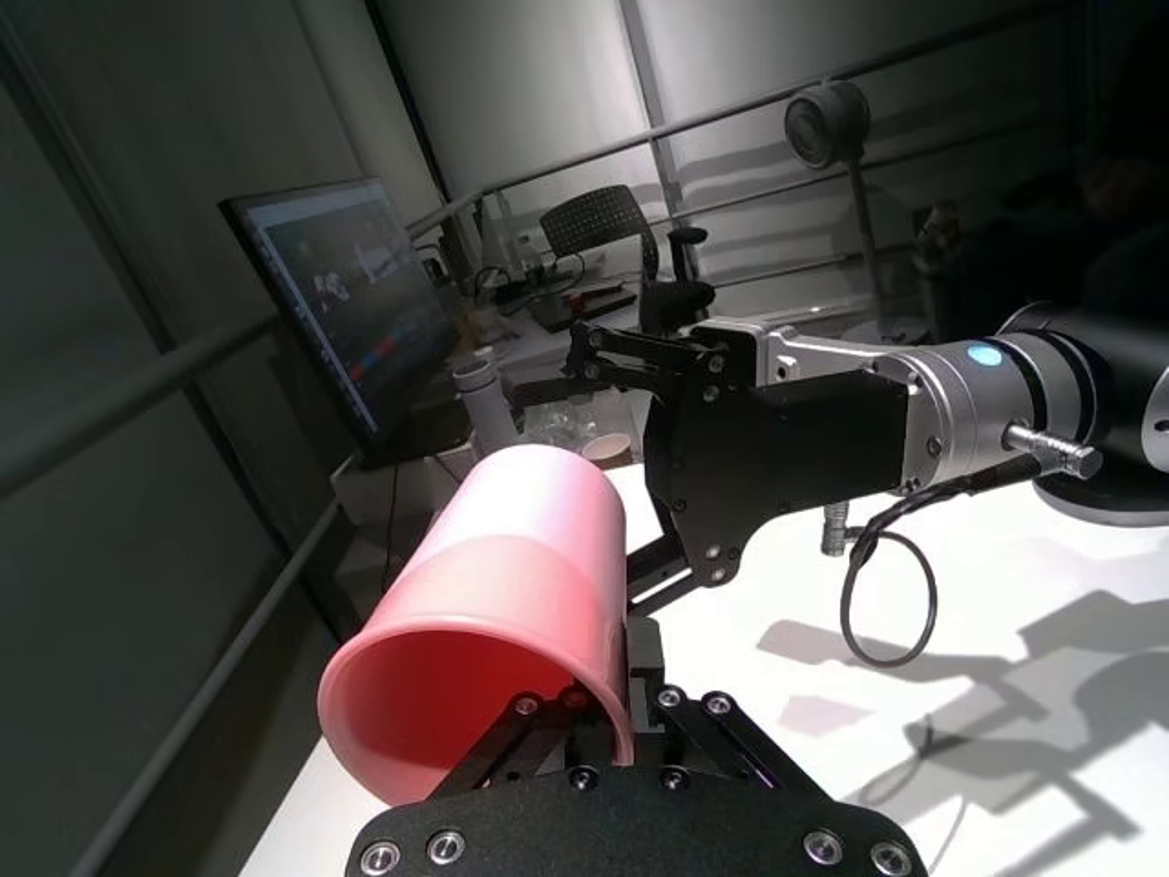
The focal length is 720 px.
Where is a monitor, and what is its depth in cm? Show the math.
Pixel: (331, 251)
Endpoints: (297, 190), (417, 395)
Span in the image = √((417 - 297)² + (395 - 190)²) = 238 px
Actual span ≈ 35.8 cm
Depth = focal length × actual span / span in the image = 720 × 35.8 / 238 = 108.3 cm
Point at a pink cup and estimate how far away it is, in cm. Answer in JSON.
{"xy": [505, 607], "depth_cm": 13.7}
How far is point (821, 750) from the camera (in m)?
0.388
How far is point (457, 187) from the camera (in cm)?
347.4
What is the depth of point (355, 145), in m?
2.460
